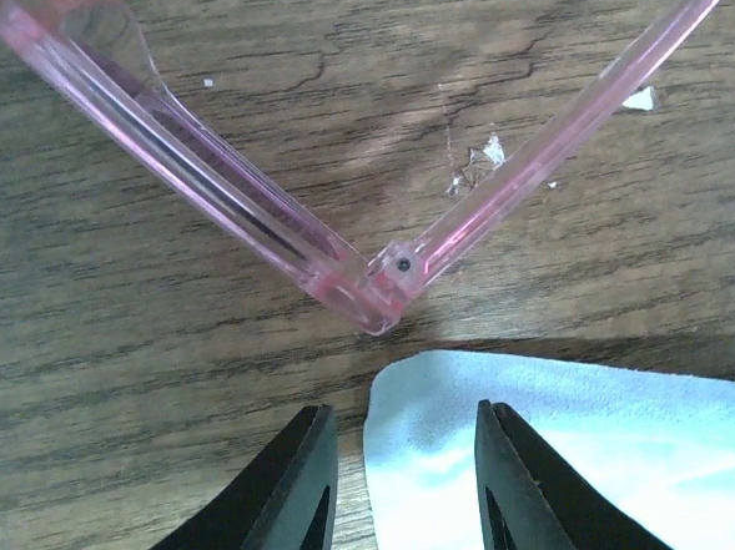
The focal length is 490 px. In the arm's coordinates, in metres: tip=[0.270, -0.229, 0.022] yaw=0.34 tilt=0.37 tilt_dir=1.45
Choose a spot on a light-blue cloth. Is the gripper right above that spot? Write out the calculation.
Light-blue cloth: pixel (694, 455)
Spot straight below the gripper: (396, 402)
Error right in the picture ≈ 0.076 m
Error up in the picture ≈ -0.021 m
Picture right, in the arm's axes = (cos(yaw), sin(yaw)) = (cos(0.34), sin(0.34)) = (0.943, 0.333)
Picture up, in the arm's axes = (-sin(yaw), cos(yaw)) = (-0.333, 0.943)
Move = error right · picture right + error up · picture up = 0.076 · (0.943, 0.333) + (-0.021) · (-0.333, 0.943) = (0.079, 0.006) m
Target = tip + move = (0.270, -0.229) + (0.079, 0.006) = (0.349, -0.223) m
Length of the move = √(0.079² + 0.006²) = 0.079 m
Lined up (within 0.02 m)? 0.079 ≥ 0.02, so no
